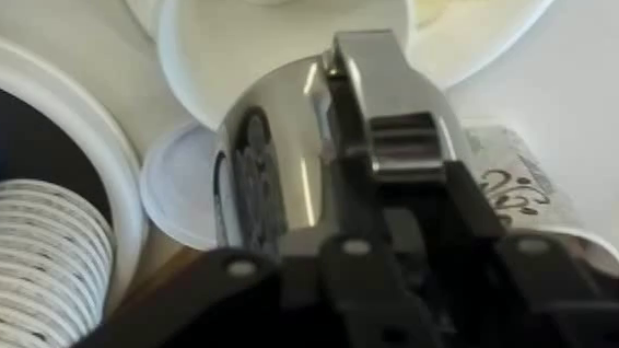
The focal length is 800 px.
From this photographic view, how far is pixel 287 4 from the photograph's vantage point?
1.221ft

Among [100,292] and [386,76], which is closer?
[386,76]

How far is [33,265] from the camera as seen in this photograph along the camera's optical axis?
372 mm

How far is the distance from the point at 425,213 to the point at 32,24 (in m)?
0.29

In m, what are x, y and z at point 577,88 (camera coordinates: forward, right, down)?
(0.433, 0.141, -0.046)

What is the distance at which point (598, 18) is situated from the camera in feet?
1.35

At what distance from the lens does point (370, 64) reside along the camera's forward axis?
181 millimetres

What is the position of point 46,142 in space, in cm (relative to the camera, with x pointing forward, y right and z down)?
(39.5, -13.3, -1.6)

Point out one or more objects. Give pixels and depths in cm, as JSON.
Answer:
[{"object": "handle", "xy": [371, 59], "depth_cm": 18.2}]

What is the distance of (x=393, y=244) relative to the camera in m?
0.14

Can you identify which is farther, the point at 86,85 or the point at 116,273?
the point at 116,273

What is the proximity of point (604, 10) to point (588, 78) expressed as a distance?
1.53 inches

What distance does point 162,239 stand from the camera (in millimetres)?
460

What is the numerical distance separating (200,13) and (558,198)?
0.601ft

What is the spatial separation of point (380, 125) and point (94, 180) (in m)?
0.28

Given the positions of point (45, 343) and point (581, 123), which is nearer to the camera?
point (45, 343)

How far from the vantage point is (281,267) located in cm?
13.0

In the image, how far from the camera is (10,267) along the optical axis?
363 mm
